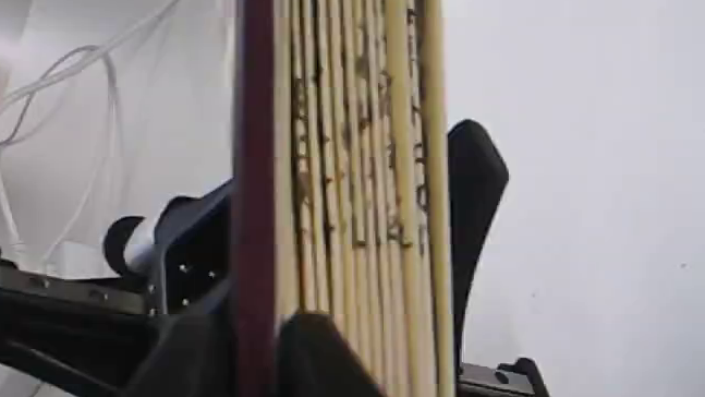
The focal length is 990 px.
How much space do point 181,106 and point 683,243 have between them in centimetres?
41.9

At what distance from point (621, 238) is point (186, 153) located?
0.361m

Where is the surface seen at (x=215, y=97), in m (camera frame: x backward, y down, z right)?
(-0.646, -0.066, -0.090)

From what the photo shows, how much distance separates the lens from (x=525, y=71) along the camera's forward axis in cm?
42.2

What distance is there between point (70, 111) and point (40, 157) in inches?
2.62

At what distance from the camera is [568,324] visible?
37.5 cm

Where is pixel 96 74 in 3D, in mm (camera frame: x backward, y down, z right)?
(-840, -107, -222)

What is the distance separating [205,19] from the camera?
0.689 metres

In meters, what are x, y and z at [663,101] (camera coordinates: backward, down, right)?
(-0.364, -0.034, 0.109)

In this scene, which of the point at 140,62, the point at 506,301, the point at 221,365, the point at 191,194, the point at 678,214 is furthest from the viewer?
the point at 140,62

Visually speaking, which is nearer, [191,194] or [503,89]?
[503,89]

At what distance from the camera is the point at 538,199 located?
0.399 metres

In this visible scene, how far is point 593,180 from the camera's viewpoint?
0.381m

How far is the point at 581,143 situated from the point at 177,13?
42.1cm

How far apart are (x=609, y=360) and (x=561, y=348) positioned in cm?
2.1

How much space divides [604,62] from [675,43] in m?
0.030

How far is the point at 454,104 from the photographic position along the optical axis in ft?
1.487

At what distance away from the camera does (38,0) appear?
1.041 m

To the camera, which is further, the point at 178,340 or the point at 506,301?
the point at 506,301

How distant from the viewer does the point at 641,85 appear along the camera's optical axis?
14.71 inches

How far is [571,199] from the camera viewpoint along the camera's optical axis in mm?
386

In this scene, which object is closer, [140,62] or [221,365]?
[221,365]

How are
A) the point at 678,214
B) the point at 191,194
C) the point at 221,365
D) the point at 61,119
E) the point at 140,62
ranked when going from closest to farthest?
the point at 221,365 → the point at 678,214 → the point at 191,194 → the point at 140,62 → the point at 61,119
